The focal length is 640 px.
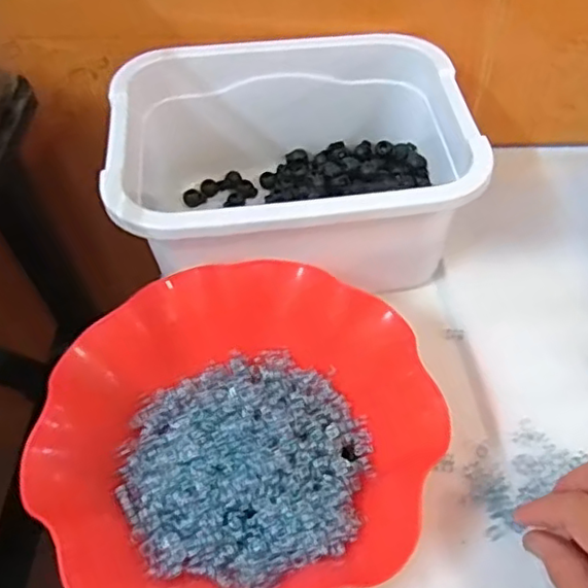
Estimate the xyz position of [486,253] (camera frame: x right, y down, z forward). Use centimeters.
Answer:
(15.7, -3.3, 51.0)

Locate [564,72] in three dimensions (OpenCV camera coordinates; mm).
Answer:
(236, -193, 537)

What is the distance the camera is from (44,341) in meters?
0.620

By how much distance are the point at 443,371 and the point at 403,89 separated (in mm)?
233

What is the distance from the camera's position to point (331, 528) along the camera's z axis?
36.0 centimetres

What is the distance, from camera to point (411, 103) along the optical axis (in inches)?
20.63

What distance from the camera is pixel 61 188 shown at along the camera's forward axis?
0.632m

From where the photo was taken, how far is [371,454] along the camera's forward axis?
408mm

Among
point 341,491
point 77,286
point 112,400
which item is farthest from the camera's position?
point 77,286

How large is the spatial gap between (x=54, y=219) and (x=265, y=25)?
0.271m

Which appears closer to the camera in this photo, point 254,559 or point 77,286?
point 254,559

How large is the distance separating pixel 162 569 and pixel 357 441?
0.135 m

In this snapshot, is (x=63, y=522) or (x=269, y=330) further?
(x=269, y=330)

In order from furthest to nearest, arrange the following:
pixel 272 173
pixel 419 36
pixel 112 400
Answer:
pixel 272 173
pixel 419 36
pixel 112 400

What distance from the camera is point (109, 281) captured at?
2.219ft

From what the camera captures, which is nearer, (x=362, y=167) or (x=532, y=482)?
(x=532, y=482)

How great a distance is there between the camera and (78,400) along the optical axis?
0.403m

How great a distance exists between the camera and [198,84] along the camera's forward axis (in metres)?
0.515

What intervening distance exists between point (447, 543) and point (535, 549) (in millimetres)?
51

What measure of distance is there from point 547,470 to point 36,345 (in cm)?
45.4

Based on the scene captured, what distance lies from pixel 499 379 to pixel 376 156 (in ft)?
0.731

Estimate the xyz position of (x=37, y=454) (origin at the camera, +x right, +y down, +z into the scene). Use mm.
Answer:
(-139, 88, 370)

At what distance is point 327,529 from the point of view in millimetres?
359
